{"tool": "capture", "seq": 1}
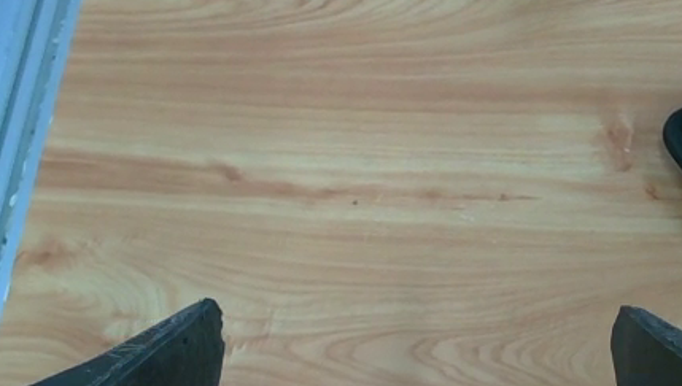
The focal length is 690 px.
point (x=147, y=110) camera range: 41 centimetres
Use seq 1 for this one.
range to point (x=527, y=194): 35 centimetres
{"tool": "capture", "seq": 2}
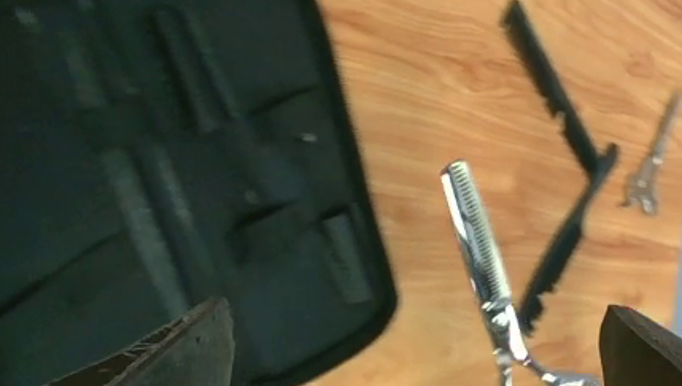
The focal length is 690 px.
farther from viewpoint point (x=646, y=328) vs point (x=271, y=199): Point (x=271, y=199)
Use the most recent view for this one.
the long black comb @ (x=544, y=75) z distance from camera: 52 centimetres
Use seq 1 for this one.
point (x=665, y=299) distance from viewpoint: 32 centimetres
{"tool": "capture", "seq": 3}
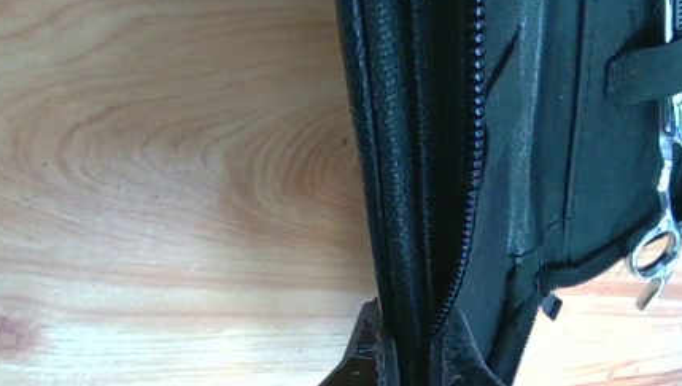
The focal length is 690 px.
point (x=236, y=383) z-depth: 21 centimetres
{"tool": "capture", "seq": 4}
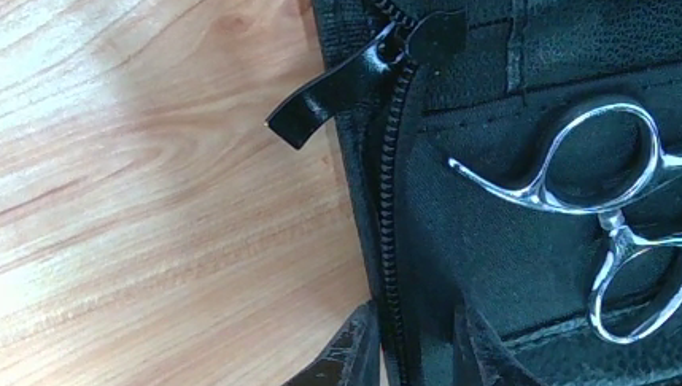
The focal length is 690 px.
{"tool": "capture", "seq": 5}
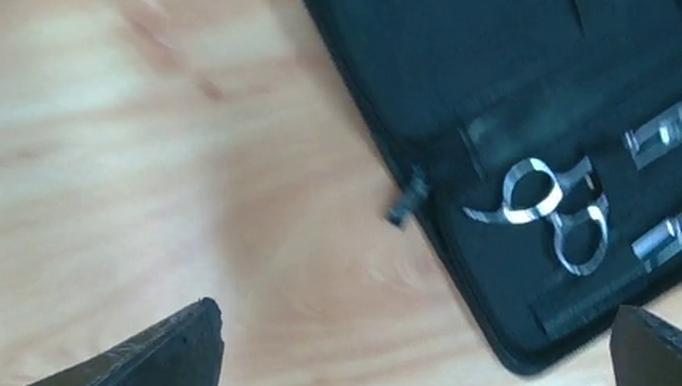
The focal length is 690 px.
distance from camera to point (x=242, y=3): 29 centimetres
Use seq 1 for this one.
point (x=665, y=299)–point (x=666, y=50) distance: 14 centimetres
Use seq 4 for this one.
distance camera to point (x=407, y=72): 12 centimetres
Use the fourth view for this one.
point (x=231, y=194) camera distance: 14 centimetres
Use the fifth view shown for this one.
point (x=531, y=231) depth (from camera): 30 centimetres
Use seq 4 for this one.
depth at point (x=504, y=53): 13 centimetres
